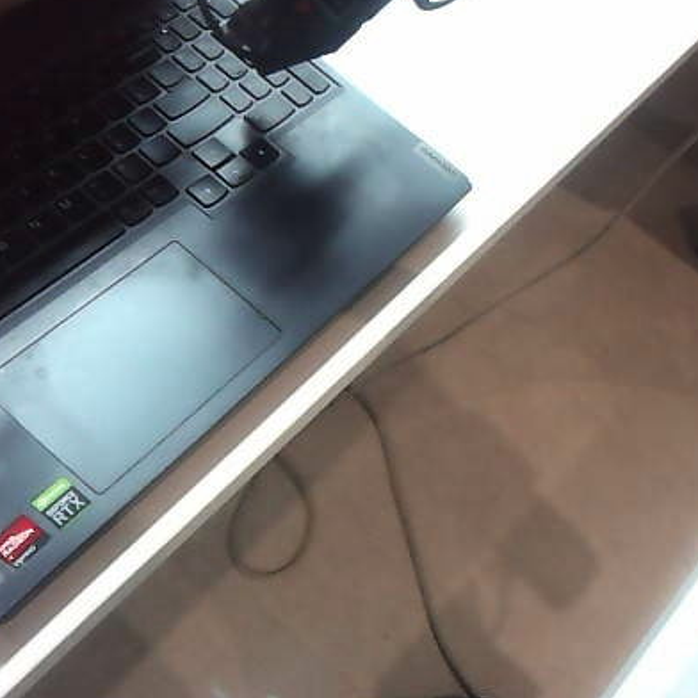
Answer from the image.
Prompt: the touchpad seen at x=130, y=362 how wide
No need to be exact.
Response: The touchpad seen at x=130, y=362: about 7 centimeters.

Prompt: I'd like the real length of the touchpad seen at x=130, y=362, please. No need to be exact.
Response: Maybe 12 centimeters.

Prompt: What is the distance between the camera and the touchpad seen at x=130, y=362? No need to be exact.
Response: Looks like 38 centimeters.

